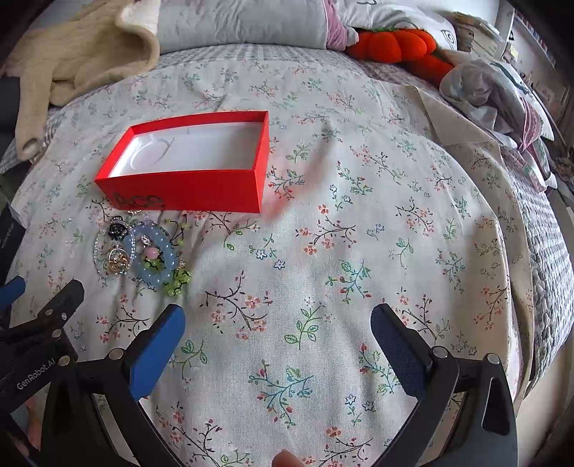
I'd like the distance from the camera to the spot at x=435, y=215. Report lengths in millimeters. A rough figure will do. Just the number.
222
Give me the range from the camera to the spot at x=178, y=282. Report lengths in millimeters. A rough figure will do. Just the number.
168
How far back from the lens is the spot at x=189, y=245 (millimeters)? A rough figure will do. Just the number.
191
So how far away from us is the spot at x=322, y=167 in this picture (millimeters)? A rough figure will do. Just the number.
239
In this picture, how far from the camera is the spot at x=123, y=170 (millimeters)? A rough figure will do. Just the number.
197
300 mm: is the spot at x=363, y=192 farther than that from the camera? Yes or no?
no
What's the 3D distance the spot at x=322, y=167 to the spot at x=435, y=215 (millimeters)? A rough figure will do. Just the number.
153
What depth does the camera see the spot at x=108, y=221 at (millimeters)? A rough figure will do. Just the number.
203
